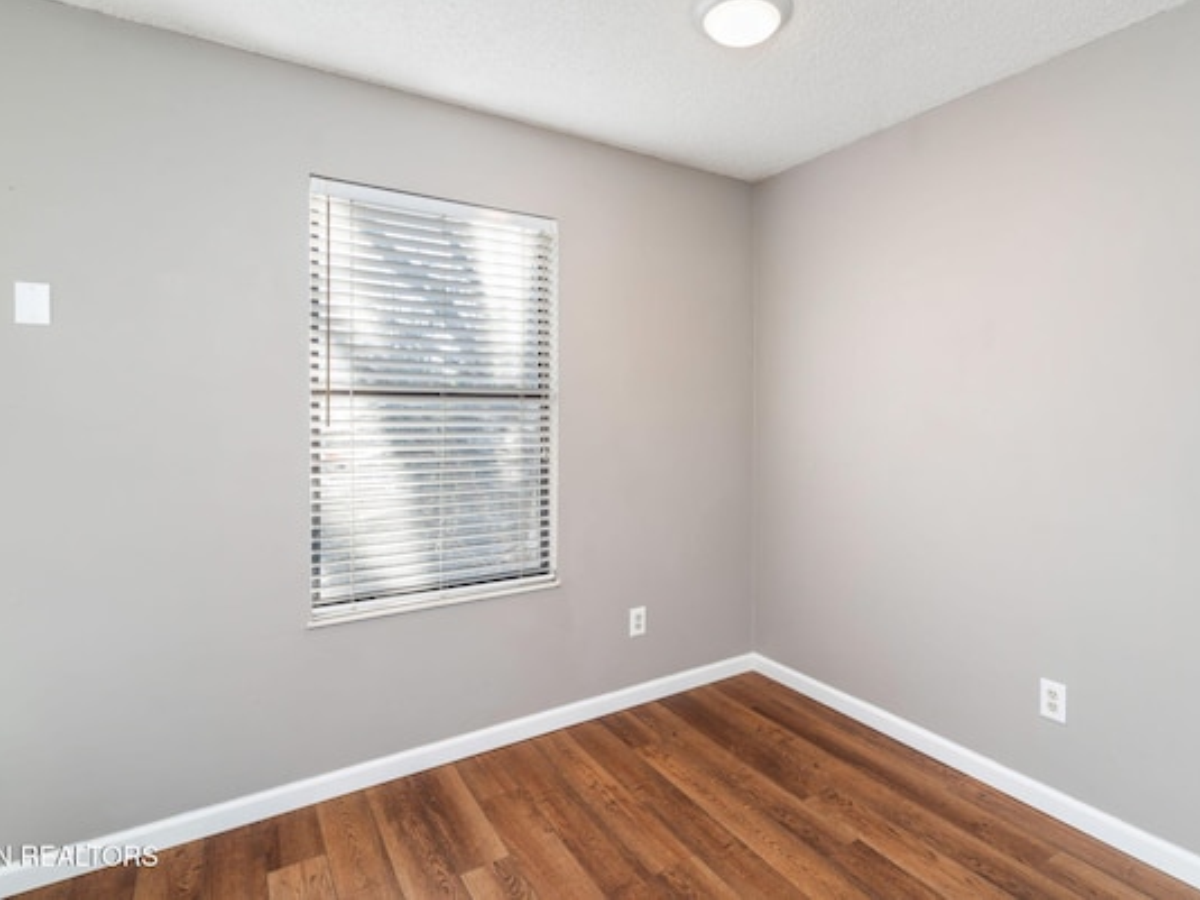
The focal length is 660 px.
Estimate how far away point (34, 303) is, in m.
1.800
